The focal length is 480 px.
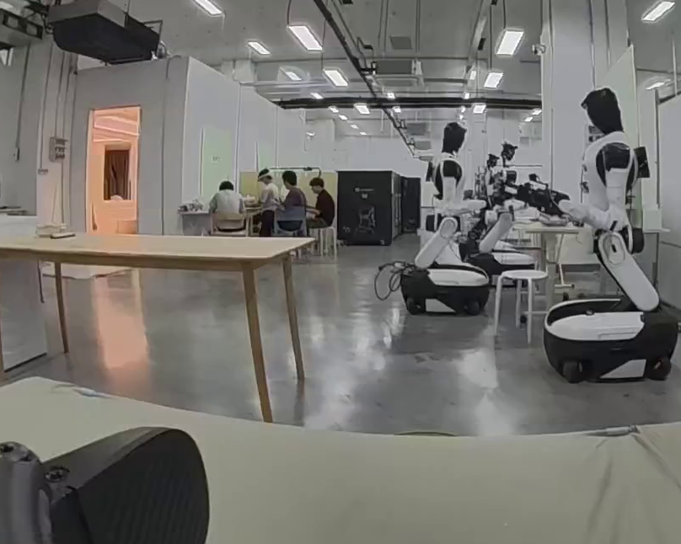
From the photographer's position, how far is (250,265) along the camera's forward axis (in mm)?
1839

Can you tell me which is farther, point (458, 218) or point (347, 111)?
point (347, 111)

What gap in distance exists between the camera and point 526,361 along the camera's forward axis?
2.642m

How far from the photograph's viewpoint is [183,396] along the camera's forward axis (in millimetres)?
2465

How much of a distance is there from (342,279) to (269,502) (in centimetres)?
493.5

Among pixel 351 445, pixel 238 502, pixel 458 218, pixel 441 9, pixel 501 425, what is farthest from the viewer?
pixel 441 9

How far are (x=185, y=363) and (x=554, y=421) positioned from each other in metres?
2.181

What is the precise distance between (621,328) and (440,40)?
8002 millimetres

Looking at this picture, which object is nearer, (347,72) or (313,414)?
(313,414)

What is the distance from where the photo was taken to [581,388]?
84.98 inches

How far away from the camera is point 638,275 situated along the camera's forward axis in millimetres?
2127

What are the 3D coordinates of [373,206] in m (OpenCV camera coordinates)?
(0.558, -1.112, 8.145)

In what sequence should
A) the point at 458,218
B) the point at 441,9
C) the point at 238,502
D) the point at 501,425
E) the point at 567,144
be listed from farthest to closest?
the point at 441,9, the point at 567,144, the point at 458,218, the point at 501,425, the point at 238,502

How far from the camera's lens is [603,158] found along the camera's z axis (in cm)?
201.2

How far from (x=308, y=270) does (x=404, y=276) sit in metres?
2.698

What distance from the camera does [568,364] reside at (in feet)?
7.277

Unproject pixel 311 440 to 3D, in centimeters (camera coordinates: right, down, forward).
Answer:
(-7.4, 35.8, 99.9)

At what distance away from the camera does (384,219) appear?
320.86 inches

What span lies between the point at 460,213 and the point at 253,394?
210.4 cm

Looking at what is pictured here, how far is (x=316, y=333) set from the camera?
3593mm

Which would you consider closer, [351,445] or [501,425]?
[351,445]

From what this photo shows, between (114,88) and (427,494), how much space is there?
8.059 metres

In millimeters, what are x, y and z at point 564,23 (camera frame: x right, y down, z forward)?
(2686, -3135, 4944)
